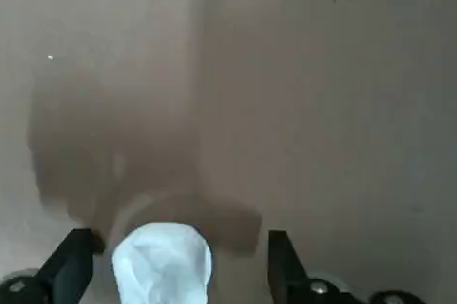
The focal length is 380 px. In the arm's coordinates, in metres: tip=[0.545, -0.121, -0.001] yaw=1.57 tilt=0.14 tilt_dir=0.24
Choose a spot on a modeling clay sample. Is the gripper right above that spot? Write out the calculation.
Modeling clay sample: pixel (163, 283)
Going straight down, the gripper lands at: (181, 242)
Error right in the image ~ -0.007 m
Error up in the image ~ -0.008 m
Image right, in the arm's axes = (cos(yaw), sin(yaw)) = (cos(1.57), sin(1.57)) = (0.001, 1.000)
Image up, in the arm's axes = (-sin(yaw), cos(yaw)) = (-1.000, 0.001)
Move = error right * image right + error up * image up = -0.007 * (0.001, 1.000) + (-0.008) * (-1.000, 0.001) = (0.008, -0.007) m
Goal = tip + move = (0.545, -0.121) + (0.008, -0.007) = (0.553, -0.128) m
Length of the move = sqrt(0.008**2 + (-0.007)**2) = 0.011 m
Lined up (within 0.02 m)? 0.011 < 0.02, so yes
